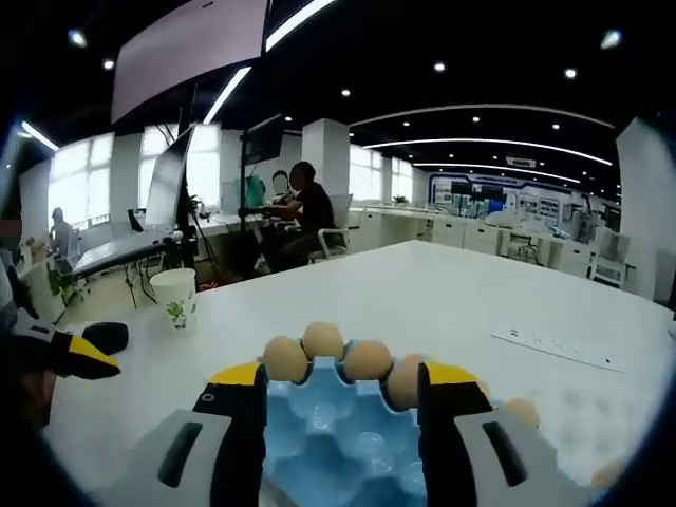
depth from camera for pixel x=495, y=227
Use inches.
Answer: Roughly 76.9 inches
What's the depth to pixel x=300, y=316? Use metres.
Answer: Roughly 0.330 metres
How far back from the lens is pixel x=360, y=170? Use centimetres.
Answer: Roughly 562.4 centimetres
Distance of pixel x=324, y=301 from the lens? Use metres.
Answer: Roughly 0.383 metres
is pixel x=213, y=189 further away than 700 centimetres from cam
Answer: No
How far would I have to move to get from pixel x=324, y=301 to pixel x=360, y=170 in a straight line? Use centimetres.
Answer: Roughly 584.6 centimetres
